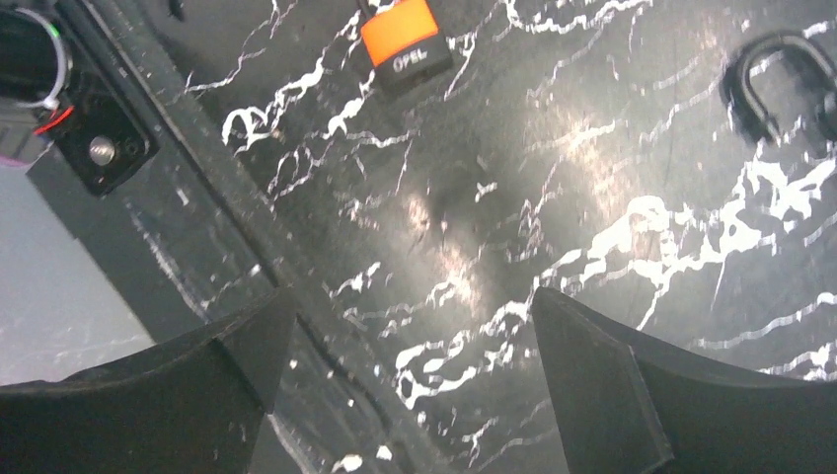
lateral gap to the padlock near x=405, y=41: Left: 0.4 cm.
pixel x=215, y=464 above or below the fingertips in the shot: Below.
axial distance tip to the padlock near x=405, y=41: 16.2 cm.
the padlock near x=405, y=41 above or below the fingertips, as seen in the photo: Above.
